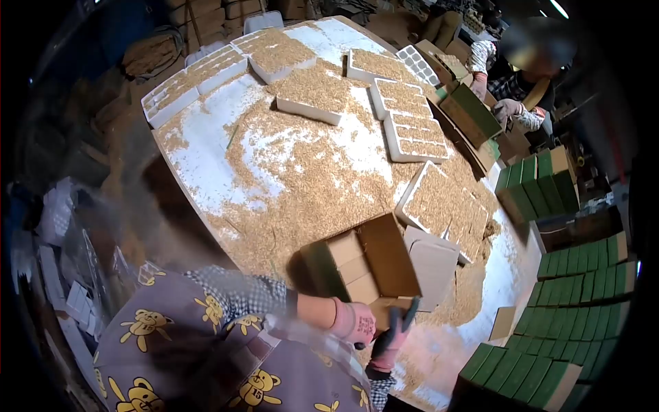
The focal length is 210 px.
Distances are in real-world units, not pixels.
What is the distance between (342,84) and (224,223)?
630mm

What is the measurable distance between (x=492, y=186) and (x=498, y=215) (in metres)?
0.15

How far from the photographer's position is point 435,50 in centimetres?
120.5

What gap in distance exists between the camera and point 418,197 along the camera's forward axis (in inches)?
24.85

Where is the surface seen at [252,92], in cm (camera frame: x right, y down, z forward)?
(-28.2, -44.2, 69.7)

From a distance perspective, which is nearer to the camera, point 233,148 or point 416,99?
point 233,148

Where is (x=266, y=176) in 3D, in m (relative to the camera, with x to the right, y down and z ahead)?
(-0.183, -0.092, 0.637)

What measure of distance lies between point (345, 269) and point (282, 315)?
0.35 m

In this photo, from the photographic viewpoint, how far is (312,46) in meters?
0.81

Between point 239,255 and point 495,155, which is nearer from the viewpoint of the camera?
point 239,255

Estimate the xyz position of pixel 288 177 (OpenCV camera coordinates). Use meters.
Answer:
(-0.113, -0.090, 0.647)

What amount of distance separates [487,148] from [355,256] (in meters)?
0.81

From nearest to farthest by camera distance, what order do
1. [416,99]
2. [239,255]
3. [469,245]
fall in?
[239,255] < [469,245] < [416,99]

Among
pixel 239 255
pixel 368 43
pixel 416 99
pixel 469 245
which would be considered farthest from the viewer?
pixel 368 43

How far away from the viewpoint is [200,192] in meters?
0.59

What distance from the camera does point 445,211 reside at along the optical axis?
2.081ft

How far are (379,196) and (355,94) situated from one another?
0.44m

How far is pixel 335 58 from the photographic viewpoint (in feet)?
2.66

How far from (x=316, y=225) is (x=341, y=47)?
0.89 metres

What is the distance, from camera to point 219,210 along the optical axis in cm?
59.1

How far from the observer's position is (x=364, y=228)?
58.6 cm

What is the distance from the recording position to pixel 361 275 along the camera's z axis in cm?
60.9

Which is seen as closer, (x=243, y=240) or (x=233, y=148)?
(x=243, y=240)
